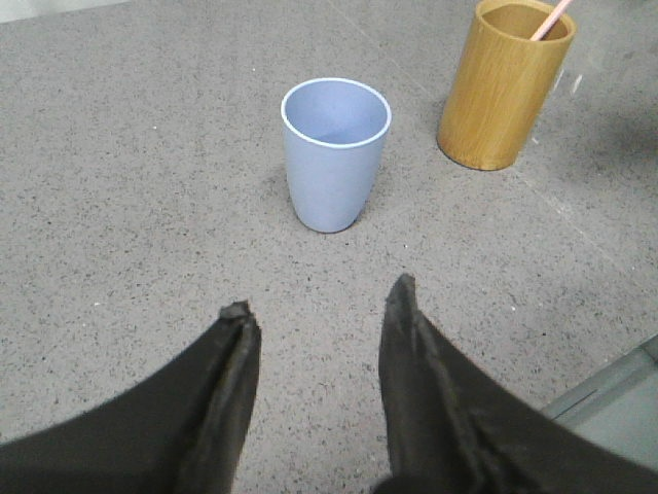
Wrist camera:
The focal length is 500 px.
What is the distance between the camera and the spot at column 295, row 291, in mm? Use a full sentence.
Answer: The range from the camera to the spot at column 295, row 291 is 381 millimeters.
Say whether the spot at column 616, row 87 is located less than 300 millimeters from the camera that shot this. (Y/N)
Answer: N
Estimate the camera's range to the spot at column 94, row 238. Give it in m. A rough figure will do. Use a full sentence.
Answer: Looking through the camera, the spot at column 94, row 238 is about 0.40 meters away.
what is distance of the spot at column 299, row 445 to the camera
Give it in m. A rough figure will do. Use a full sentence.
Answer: The spot at column 299, row 445 lies at roughly 0.31 meters from the camera.
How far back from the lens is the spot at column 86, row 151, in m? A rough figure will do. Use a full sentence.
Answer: Looking through the camera, the spot at column 86, row 151 is about 0.47 meters away.
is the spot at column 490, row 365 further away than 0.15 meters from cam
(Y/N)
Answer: Y
